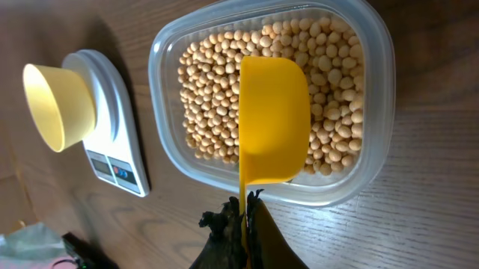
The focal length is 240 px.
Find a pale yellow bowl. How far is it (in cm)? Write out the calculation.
Location: (57, 92)
Edges: (46, 66), (76, 142)
Size in the image = sqrt((76 - 46)**2 + (142 - 66)**2) = 82 px
Actual size ~ 10.0 cm
Distance = focal length * actual size / size in the image = 240 * 10.0 / 82 = 29.3 cm
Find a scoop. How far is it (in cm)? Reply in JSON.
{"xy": [275, 127], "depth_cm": 10.3}
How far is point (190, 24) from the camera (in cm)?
15.8
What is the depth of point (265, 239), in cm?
6.7
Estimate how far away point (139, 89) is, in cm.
32.4
